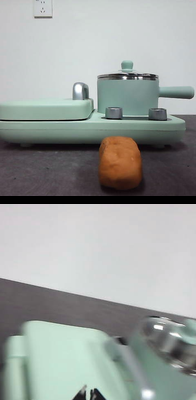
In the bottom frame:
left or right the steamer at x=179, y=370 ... Right.
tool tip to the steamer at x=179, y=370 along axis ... 236 millimetres.
